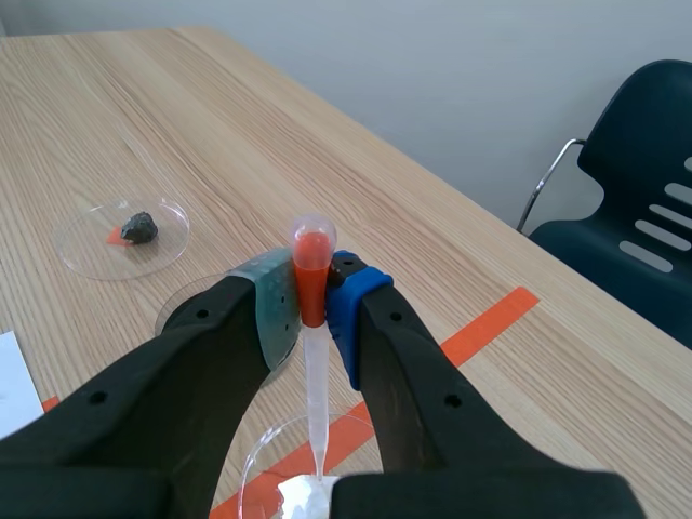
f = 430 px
What's the camera depth reading for the surface at (308, 101)? Round it. Use a full sentence. Answer: The surface at (308, 101) has a depth from the camera of 22 in.
Estimate the distance that separates the dropper at (315, 390) and the surface at (400, 27). Round it. Use a full sentence. Answer: In the real scene, the dropper at (315, 390) and the surface at (400, 27) are separated by 34 in, point to point.
I want to know how far the surface at (134, 293) is from the camera. Round it. Use a full sentence. Answer: The estimated depth of the surface at (134, 293) from the camera is 11 in.
Camera distance of the surface at (72, 84)? Round it. Use a full sentence. Answer: The distance from the camera to the surface at (72, 84) is 20 in.
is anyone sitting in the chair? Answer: No, it's empty
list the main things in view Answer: Gripper, dropper, clear dishes, dark lump, table, tape, chair, wall, white paper
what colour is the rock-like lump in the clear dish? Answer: Dark grey
